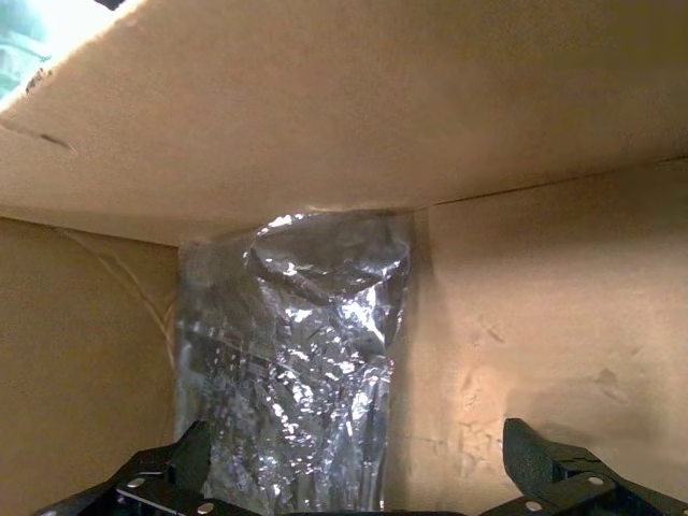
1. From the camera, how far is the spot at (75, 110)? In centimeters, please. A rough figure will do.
12 centimeters.
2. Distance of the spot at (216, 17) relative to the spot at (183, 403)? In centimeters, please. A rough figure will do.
25 centimeters.
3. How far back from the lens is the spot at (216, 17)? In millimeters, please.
87 millimeters.
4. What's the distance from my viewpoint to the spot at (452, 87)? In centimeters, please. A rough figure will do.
11 centimeters.
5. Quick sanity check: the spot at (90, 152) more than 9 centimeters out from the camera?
Yep.
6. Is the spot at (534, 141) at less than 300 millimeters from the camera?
Yep.
